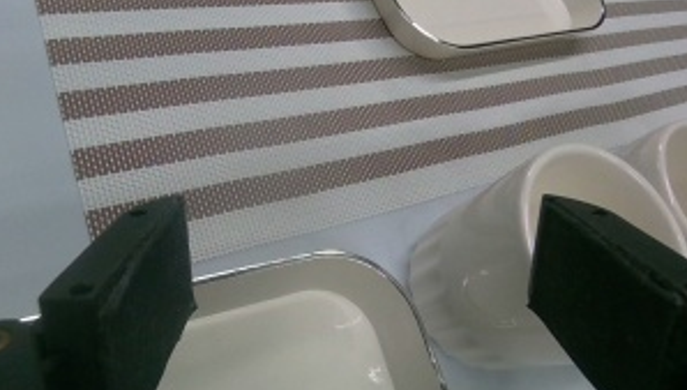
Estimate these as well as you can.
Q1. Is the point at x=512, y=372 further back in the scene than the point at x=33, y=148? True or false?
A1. true

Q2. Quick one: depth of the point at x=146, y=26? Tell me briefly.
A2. In this image, the depth of the point at x=146, y=26 is roughly 7.6 inches.

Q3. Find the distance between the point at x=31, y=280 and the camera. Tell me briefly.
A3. Relative to the camera, the point at x=31, y=280 sits at a depth of 5.6 inches.

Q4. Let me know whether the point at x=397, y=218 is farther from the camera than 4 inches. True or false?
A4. true

